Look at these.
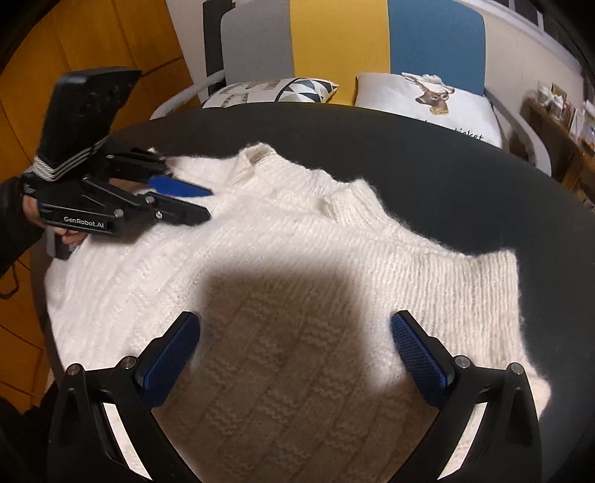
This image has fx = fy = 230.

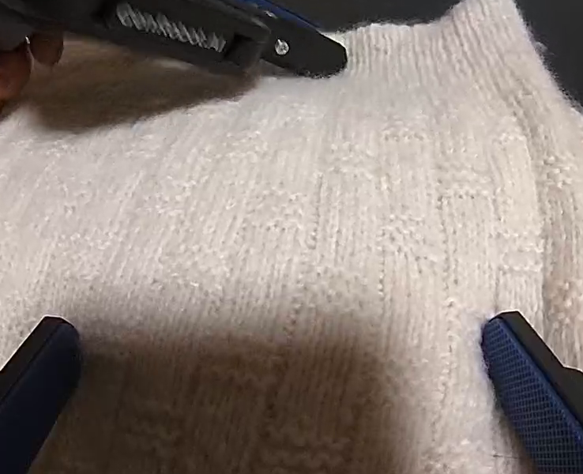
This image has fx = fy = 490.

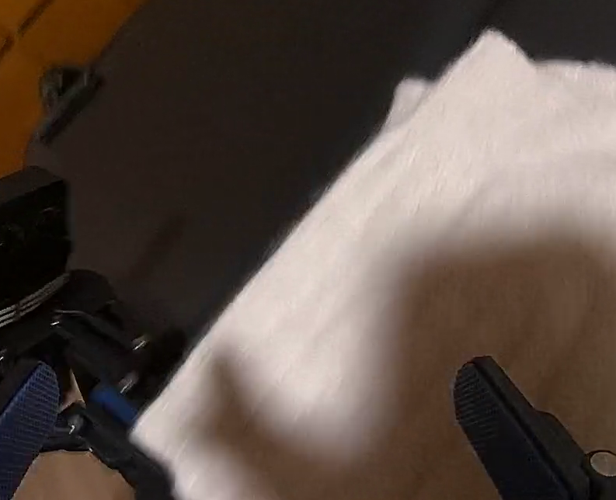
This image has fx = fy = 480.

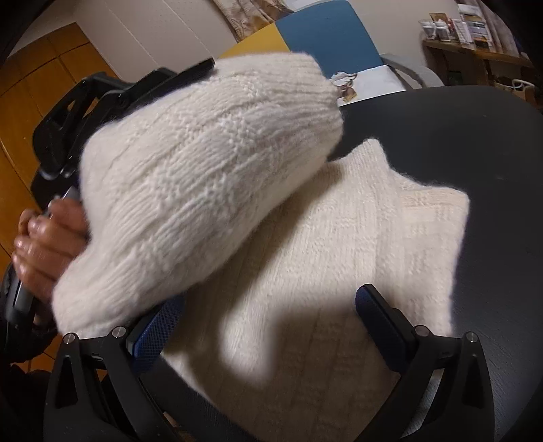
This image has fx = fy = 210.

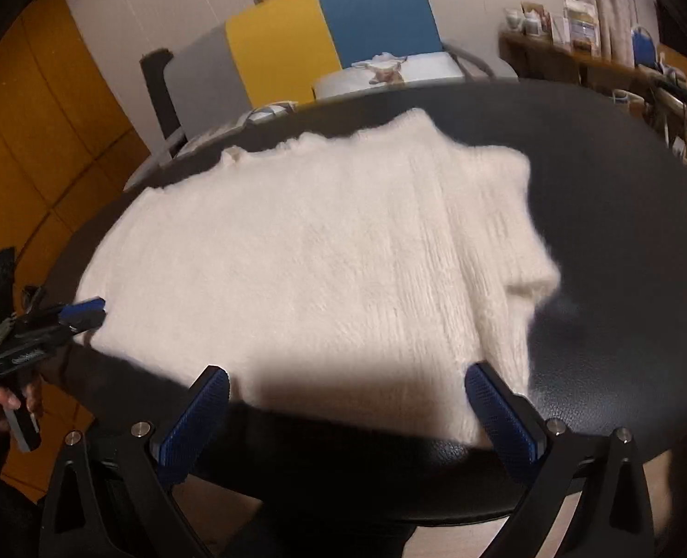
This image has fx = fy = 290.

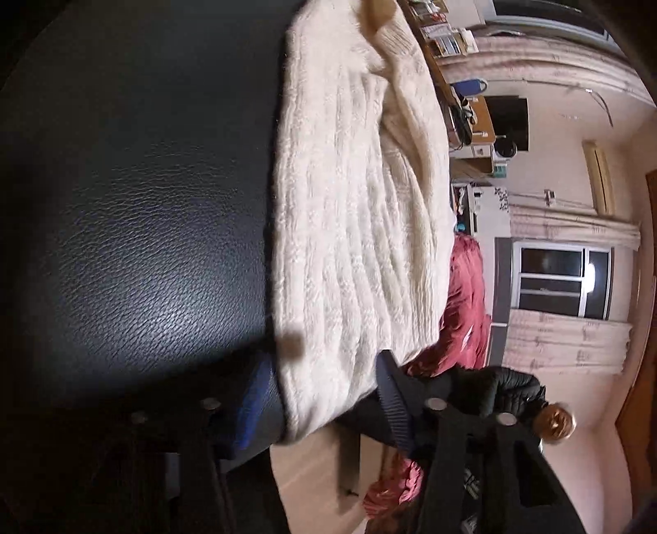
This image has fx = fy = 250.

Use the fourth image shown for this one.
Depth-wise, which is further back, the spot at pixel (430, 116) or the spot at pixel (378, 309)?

The spot at pixel (430, 116).

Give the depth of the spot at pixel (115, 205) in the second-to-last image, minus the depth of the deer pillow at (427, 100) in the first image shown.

74 mm.

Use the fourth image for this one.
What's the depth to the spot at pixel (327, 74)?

Around 754 mm.

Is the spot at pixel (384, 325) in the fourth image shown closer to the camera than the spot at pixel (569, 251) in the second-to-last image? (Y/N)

Y.

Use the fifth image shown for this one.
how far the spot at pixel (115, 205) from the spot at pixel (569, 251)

Around 894 mm.

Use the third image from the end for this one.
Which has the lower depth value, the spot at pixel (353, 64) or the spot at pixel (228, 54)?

The spot at pixel (353, 64).

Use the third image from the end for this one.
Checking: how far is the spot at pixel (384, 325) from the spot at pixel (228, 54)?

Around 1288 mm.

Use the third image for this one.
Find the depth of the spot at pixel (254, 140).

Around 354 mm.

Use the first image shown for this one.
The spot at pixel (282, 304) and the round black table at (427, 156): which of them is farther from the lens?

The round black table at (427, 156).

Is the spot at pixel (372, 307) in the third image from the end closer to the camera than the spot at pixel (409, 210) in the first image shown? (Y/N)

Y.

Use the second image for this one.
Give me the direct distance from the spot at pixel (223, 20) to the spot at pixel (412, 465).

Around 125 mm.

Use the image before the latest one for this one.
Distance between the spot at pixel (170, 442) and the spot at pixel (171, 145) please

Around 1339 mm.

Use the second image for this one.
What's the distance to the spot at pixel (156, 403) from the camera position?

Around 116 mm.

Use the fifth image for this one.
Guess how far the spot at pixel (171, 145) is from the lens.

Around 994 mm.

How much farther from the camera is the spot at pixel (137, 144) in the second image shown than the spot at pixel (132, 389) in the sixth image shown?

101 mm.

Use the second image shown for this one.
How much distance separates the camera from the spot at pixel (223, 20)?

Around 122 mm.

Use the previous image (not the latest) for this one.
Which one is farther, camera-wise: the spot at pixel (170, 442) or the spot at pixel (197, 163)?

The spot at pixel (197, 163).

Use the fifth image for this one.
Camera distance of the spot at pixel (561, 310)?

Around 125 mm.

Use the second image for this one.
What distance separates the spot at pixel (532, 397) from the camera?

Around 93 mm.

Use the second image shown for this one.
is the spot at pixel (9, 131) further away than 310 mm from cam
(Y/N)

N.

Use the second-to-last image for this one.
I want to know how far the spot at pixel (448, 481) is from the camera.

Around 96 mm.

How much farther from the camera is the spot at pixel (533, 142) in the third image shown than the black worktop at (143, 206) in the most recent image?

150 mm.

